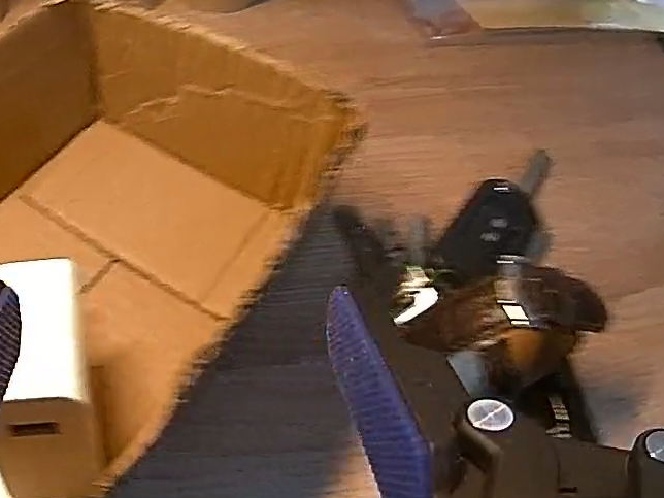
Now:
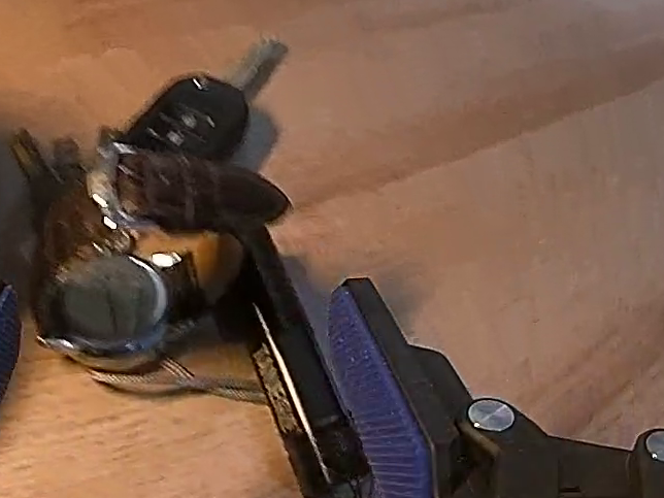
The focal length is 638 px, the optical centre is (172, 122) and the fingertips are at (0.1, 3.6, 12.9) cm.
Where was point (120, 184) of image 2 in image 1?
[524, 290]
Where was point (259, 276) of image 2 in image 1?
[570, 373]
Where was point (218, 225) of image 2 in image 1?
[575, 331]
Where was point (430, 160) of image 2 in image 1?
[653, 280]
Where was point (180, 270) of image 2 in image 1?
[496, 355]
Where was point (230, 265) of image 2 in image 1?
[552, 360]
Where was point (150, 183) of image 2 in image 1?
[545, 292]
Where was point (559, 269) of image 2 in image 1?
out of view
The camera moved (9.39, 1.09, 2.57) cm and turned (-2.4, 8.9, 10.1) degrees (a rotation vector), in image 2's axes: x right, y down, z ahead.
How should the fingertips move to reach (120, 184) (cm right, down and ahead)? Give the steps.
In image 1: (524, 290)
Lens distortion: too large to triangulate
Depth by eye ≈ 15.2 cm
Right of the camera = (x − centre x) × depth / focal length = (120 − 172) × 15.2 / 638 = -1.2 cm
Down from the camera = (y − centre y) × depth / focal length = (184 − 122) × 15.2 / 638 = 1.5 cm
Offset = (right, down, depth) − fingertips = (-1.2, 1.5, 15.2) − (0.1, 3.6, 12.9) = (-1.3, -2.1, 2.3) cm
Between the fingers? no
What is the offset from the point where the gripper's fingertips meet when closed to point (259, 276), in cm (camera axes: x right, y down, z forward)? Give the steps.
In image 1: (570, 373)
Lens distortion: too large to triangulate
Depth by eye ≈ 18.6 cm
Right of the camera = (x − centre x) × depth / focal length = (259 − 172) × 18.6 / 638 = 2.5 cm
Down from the camera = (y − centre y) × depth / focal length = (276 − 122) × 18.6 / 638 = 4.5 cm
Offset = (right, down, depth) − fingertips = (2.5, 4.5, 18.6) − (0.1, 3.6, 12.9) = (2.4, 0.9, 5.7) cm
Between the fingers? no
